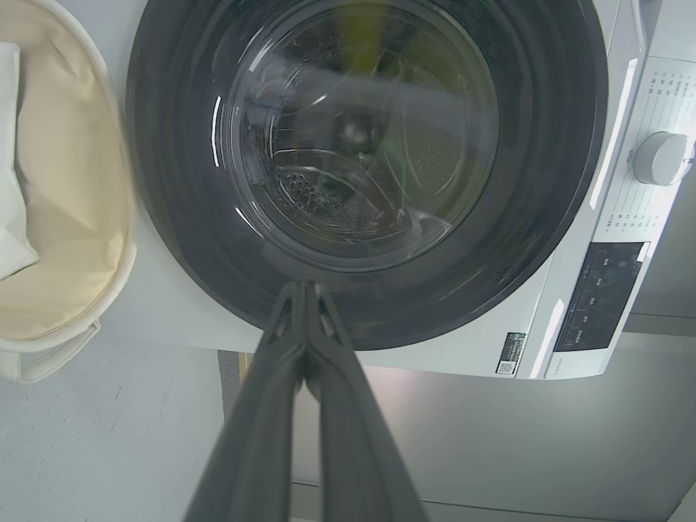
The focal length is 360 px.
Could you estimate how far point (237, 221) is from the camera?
1.335 feet

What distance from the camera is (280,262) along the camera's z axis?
0.424 metres

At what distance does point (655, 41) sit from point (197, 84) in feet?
1.535

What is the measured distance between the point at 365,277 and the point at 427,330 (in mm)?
92

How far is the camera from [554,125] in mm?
346

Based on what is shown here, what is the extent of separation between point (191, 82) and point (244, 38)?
6.9cm

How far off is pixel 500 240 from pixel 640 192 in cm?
18.8

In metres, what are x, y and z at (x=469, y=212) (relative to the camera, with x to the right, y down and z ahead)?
(0.131, -0.052, 0.398)

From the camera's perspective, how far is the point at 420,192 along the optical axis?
407mm

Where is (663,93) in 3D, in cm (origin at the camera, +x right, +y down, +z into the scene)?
(33.2, -17.7, 38.3)

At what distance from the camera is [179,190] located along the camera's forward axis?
374mm

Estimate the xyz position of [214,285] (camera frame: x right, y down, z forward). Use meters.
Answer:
(-0.156, 0.029, 0.405)

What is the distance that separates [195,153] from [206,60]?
0.307 ft

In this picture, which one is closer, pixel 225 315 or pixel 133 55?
pixel 133 55

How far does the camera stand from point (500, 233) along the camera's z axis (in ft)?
1.281

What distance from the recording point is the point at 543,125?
35.1 cm

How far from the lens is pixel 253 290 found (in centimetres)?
41.4

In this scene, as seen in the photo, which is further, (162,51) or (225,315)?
(225,315)

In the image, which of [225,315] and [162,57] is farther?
[225,315]

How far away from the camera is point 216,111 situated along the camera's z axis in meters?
0.365

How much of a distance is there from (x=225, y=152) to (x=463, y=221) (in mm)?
274
